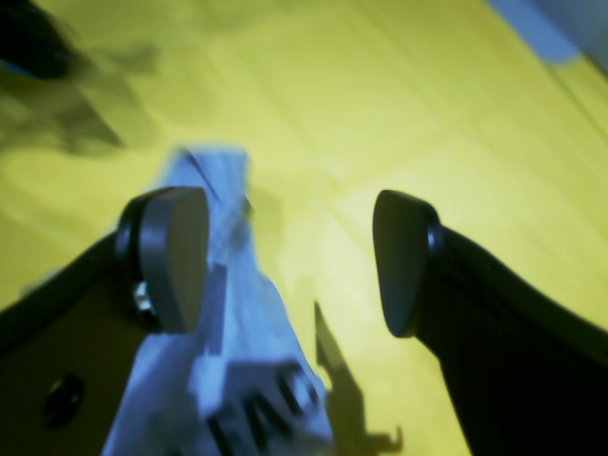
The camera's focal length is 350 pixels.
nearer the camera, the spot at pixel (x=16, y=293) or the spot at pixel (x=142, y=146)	the spot at pixel (x=16, y=293)
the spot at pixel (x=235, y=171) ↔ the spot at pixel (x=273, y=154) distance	0.04 meters
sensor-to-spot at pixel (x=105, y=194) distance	0.30 meters
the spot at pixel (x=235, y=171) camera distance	0.32 meters
